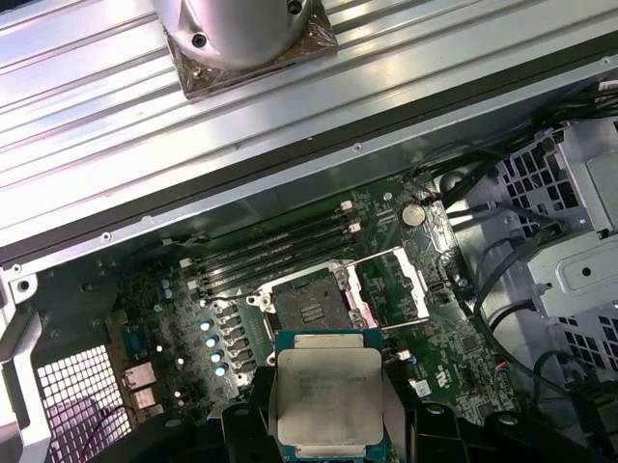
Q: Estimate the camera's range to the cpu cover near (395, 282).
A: 33.9 centimetres
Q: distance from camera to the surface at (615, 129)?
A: 26.2 centimetres
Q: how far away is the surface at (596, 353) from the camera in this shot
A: 30.5 centimetres
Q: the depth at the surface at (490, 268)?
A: 35.2 centimetres
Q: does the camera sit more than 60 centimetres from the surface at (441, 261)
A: nope
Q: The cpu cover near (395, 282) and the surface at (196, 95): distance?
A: 26.2 centimetres
